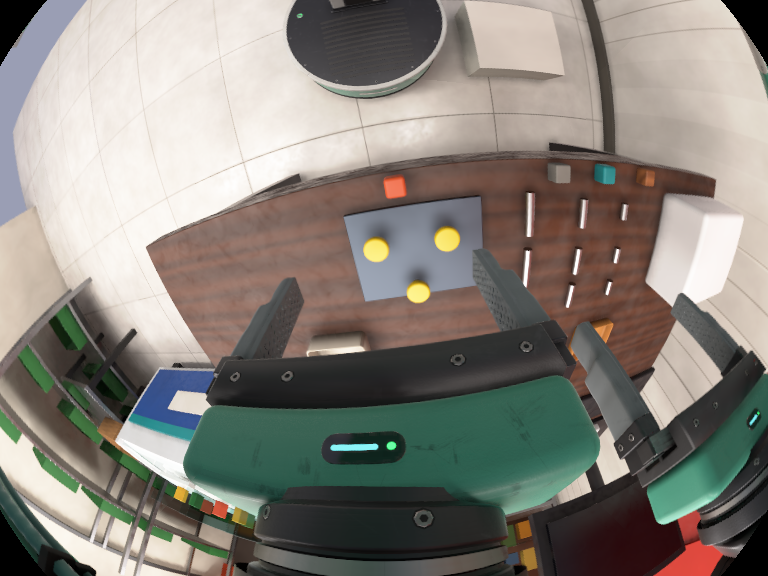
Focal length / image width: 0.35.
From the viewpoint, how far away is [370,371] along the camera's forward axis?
7.2cm

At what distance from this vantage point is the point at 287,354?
0.533 m

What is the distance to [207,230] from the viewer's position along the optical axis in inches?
15.15

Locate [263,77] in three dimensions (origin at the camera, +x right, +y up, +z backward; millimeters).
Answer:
(-550, 961, -866)

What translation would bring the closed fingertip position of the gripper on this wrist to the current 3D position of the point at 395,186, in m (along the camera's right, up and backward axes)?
(0.015, 0.123, -0.162)

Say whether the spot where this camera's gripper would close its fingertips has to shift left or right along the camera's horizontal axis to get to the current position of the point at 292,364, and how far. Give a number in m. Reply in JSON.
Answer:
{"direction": "left", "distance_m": 0.029}

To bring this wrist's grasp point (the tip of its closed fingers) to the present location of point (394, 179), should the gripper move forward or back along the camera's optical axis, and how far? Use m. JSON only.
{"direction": "forward", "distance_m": 0.158}

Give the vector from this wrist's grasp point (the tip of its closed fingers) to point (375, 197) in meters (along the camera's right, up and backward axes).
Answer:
(-0.012, 0.120, -0.197)

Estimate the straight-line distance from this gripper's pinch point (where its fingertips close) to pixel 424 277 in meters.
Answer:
0.262

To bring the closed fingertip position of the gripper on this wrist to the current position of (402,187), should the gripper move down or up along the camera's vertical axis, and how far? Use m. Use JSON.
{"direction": "up", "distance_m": 0.122}

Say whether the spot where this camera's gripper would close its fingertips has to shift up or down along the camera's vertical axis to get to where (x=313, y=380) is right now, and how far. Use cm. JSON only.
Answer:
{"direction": "down", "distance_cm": 3.4}

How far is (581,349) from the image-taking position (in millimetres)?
128

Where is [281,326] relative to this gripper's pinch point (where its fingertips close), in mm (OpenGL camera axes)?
(-55, -28, 29)

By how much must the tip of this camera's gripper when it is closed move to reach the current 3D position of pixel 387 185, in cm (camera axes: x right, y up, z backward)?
(0.5, 12.5, -16.2)

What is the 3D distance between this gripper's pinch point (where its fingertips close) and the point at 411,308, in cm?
30.5

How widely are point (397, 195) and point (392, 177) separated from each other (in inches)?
0.97

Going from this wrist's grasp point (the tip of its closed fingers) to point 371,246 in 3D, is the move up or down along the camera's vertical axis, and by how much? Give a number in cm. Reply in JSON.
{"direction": "up", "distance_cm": 5.0}

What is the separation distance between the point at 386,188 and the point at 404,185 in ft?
0.077

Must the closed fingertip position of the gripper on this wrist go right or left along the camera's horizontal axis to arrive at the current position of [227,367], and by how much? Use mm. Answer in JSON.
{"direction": "left", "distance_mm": 56}
